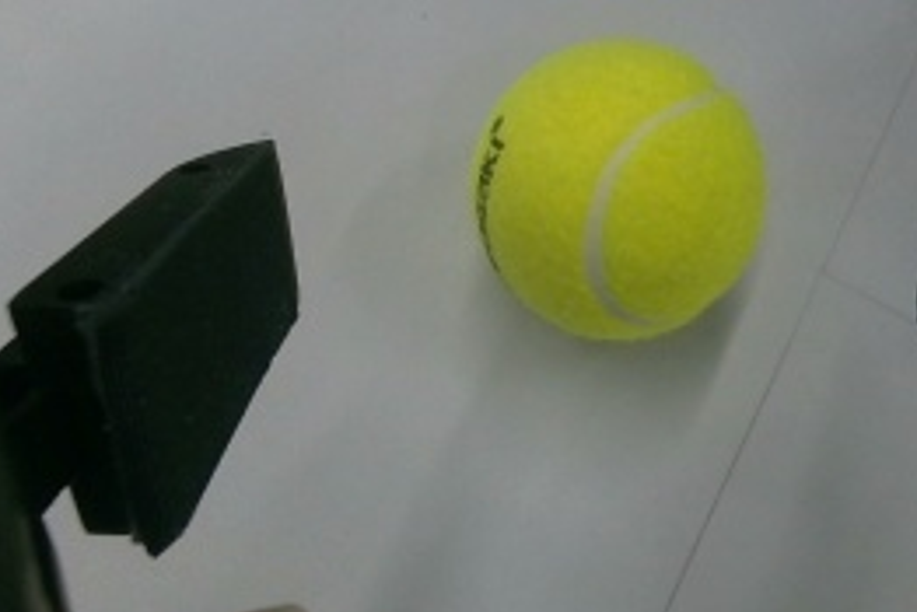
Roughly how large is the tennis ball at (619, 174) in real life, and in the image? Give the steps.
Real size ~ 6.2 cm
Edge pixels: (619, 40), (619, 337)
Size in the image = 337 - 40 = 297 px
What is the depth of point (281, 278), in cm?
9.6
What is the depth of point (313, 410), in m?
0.181
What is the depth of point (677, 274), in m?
0.150
